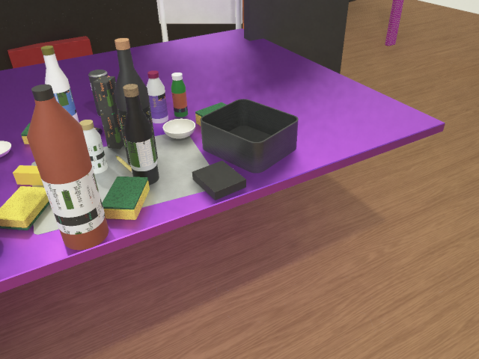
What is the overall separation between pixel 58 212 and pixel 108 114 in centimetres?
37.7

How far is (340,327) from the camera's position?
4.512ft

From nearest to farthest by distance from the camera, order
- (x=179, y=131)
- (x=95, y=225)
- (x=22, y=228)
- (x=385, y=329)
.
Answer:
(x=95, y=225)
(x=22, y=228)
(x=179, y=131)
(x=385, y=329)

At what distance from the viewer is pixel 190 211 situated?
0.897m

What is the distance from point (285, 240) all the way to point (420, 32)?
3303 mm

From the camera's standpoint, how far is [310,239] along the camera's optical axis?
5.646 ft

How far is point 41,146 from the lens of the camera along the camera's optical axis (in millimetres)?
674

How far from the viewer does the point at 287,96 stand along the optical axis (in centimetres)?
137.5

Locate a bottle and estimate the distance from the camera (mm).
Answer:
(157, 98), 1192 mm

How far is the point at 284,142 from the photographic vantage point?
40.98 inches

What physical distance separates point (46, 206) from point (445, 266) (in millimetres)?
1403

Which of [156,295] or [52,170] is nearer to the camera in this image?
[52,170]

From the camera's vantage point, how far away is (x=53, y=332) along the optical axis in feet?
4.533

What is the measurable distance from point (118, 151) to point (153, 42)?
9.151 feet

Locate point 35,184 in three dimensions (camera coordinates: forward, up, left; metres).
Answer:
(0.985, -0.011, 0.479)

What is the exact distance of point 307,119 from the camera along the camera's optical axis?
1.240 meters

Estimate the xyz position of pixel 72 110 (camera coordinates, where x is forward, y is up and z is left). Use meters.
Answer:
(1.191, 0.197, 0.475)

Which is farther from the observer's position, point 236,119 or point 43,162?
point 236,119
